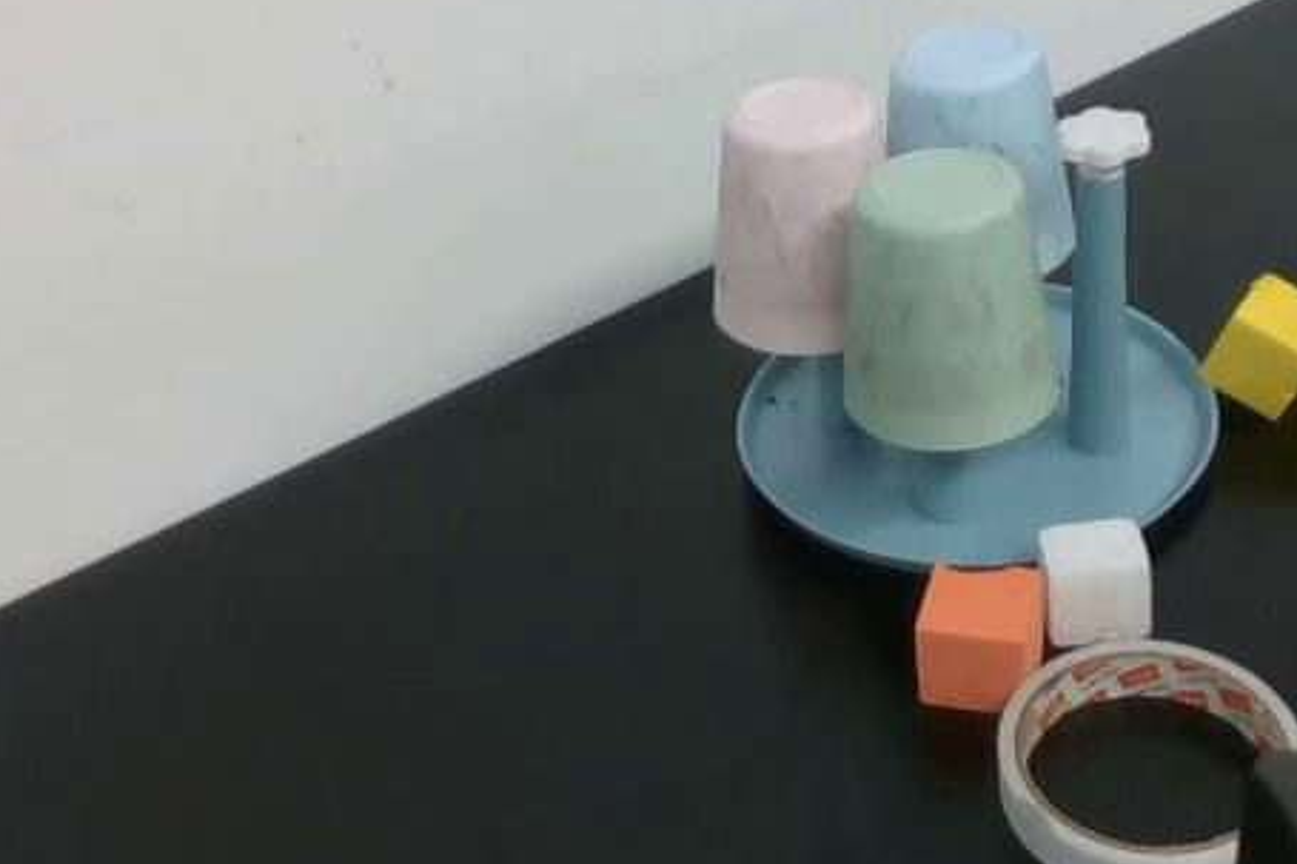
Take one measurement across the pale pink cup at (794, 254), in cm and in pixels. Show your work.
Actual size ≈ 10.7 cm
Opposite edges: (788, 355), (806, 79)
Size in the image = sqrt((806 - 788)^2 + (355 - 79)^2) = 277 px
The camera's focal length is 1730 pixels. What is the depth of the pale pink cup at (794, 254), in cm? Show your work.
Distance from the camera = focal length * actual size / size in the image = 1730 * 10.7 / 277 = 66.8 cm
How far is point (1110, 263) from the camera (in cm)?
65.9
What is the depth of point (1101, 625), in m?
0.619
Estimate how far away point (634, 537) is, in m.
0.684
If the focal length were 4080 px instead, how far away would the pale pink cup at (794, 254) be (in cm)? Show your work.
Distance from the camera = focal length * actual size / size in the image = 4080 * 10.7 / 277 = 157.6 cm
